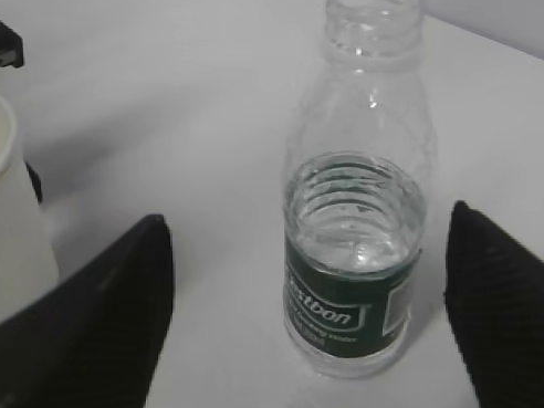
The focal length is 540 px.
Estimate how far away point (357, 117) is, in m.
0.404
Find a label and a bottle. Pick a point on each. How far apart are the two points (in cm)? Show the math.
Label: pixel (349, 316), depth: about 20.8 cm
Bottle: pixel (334, 264), depth: about 19.8 cm
Offset in the image plane: about 2.3 cm
Depth offset = 20.8 - 19.8 = 1.0 cm
Distance = sqrt(offset in the image plane^2 + depth offset^2) = sqrt(2.3^2 + 1.0^2) = 2.5 cm
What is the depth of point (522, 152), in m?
0.374
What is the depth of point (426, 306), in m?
0.276
